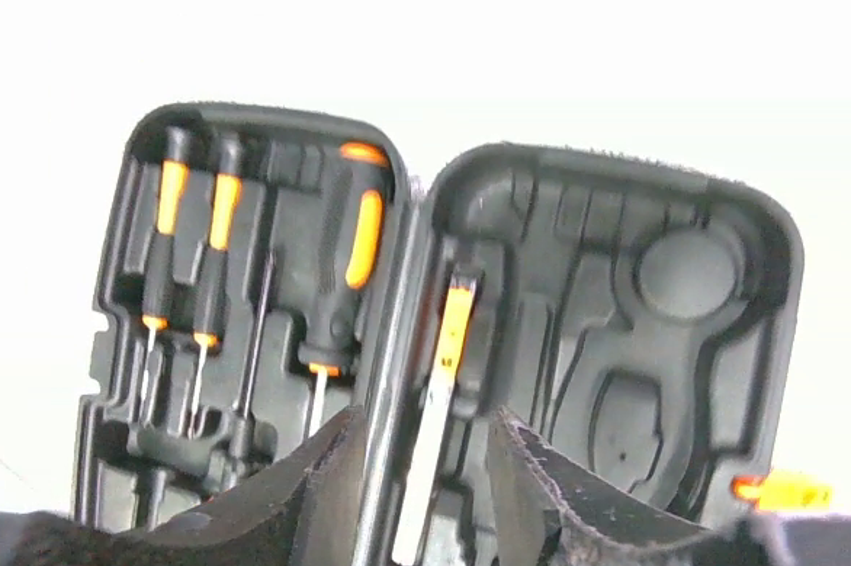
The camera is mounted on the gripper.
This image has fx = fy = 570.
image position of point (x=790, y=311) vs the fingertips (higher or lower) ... higher
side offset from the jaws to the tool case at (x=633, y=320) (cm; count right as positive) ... 8.4
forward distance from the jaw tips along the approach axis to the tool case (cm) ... 7.6
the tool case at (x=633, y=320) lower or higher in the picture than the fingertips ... higher
